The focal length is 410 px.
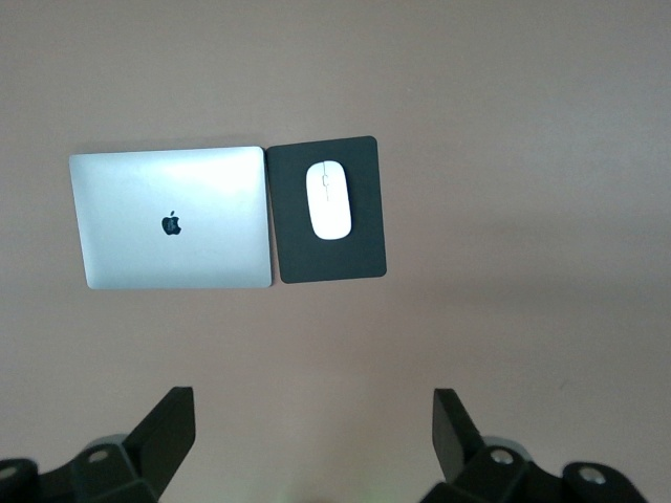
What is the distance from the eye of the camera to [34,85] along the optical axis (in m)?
0.60

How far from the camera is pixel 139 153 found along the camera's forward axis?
0.60 m

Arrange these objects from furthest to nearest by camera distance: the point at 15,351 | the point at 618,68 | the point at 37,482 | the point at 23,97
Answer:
the point at 15,351 > the point at 23,97 > the point at 618,68 > the point at 37,482

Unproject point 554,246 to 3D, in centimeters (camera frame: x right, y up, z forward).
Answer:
(31.6, 1.4, 59.2)

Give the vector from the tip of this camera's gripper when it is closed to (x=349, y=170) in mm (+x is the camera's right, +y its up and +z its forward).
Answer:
(26, 187, 428)

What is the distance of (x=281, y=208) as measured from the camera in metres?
0.61

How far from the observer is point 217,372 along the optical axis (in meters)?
0.66

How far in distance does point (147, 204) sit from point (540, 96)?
59.0 cm

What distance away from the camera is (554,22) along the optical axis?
0.54 metres

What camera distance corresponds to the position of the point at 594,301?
60.3 centimetres

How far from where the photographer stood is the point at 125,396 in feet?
2.25

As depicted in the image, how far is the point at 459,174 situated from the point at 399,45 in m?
0.20

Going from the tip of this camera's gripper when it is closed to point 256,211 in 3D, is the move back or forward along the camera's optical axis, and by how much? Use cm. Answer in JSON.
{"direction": "forward", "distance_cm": 43.8}

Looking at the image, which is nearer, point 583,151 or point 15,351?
point 583,151

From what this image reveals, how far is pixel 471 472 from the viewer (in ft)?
0.33

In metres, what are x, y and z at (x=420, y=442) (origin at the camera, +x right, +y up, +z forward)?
(0.135, -0.307, 0.664)

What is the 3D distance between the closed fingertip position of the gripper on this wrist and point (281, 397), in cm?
53.6

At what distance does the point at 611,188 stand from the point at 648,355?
0.27 metres

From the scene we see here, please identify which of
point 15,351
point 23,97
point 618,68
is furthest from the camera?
point 15,351

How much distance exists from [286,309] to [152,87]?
0.38m

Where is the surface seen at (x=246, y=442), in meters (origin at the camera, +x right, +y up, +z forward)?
(-0.156, -0.317, 0.685)

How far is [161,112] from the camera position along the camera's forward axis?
0.59m

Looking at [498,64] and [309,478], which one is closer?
[498,64]

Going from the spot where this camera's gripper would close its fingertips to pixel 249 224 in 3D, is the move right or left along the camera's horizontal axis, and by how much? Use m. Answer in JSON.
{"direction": "left", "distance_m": 0.124}

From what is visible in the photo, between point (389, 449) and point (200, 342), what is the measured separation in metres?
0.36

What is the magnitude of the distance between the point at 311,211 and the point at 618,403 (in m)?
0.56

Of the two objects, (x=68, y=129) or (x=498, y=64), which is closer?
(x=498, y=64)
